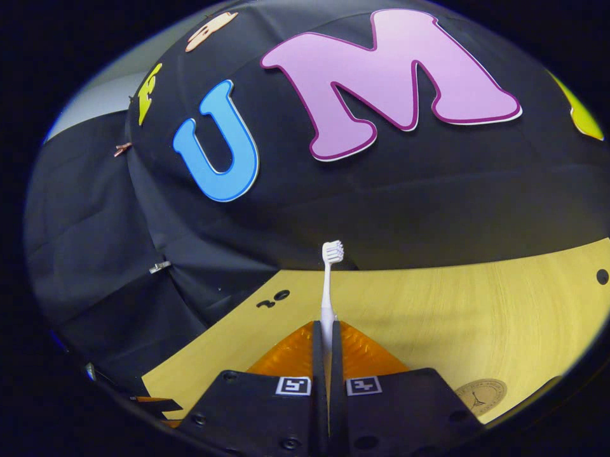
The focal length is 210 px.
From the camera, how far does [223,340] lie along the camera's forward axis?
0.426m

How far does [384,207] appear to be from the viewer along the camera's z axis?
0.355m

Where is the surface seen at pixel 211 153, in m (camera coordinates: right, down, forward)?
(-0.240, -0.218, 0.453)

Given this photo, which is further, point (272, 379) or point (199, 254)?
point (199, 254)

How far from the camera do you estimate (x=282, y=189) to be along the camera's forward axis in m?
0.441

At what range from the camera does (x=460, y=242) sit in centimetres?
30.9

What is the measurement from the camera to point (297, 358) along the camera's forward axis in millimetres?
87

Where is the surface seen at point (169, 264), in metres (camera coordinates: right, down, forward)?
(-0.627, 0.183, 0.781)

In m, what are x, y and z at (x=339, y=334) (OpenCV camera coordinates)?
(0.021, 0.075, 0.111)

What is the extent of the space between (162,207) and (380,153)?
84.0cm

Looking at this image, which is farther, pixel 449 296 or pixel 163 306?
pixel 163 306

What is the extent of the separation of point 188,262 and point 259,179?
583mm

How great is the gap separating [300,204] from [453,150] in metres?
0.327

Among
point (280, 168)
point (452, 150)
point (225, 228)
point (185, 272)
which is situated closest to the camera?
point (452, 150)

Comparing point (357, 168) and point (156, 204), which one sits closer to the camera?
point (357, 168)

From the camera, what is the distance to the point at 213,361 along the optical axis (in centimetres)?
34.7

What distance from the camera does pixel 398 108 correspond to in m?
0.231

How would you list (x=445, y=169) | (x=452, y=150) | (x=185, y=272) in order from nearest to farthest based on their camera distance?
(x=452, y=150) < (x=445, y=169) < (x=185, y=272)

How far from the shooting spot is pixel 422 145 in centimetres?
25.0

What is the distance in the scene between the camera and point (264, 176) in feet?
1.437

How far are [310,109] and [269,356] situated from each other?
1.219 feet

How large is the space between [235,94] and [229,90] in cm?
2.1

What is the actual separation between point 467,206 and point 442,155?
0.359ft
